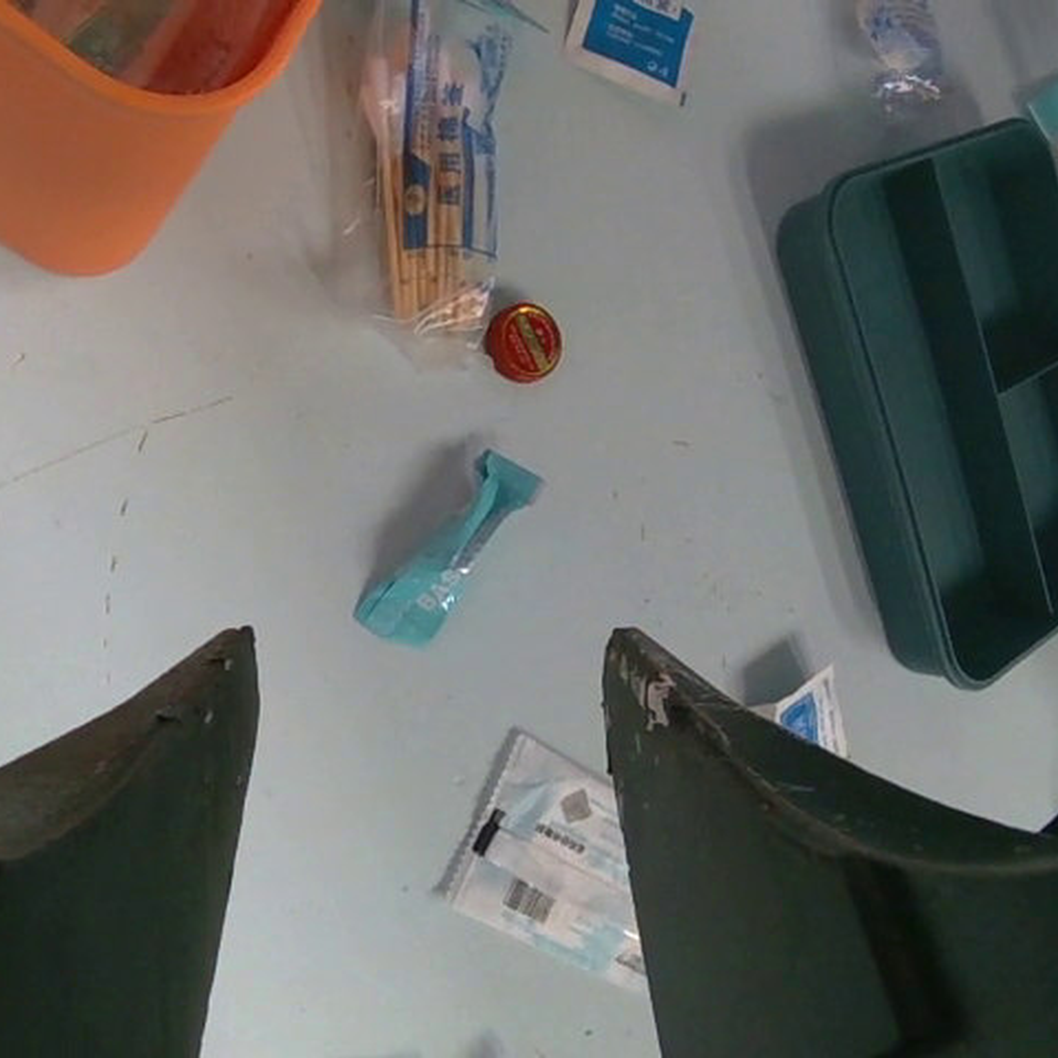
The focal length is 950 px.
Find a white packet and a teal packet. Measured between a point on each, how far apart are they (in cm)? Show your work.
White packet: at (536, 882), depth ≈ 31.7 cm
Teal packet: at (406, 607), depth ≈ 29.3 cm
Offset across the image ≈ 10.3 cm
Depth offset = 31.7 - 29.3 = 2.4 cm
Straight-line distance = sqrt(offset across the image^2 + depth offset^2) = sqrt(10.3^2 + 2.4^2) = 10.6 cm
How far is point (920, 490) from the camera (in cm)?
40.9
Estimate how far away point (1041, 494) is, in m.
0.450
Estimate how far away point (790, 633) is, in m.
0.375
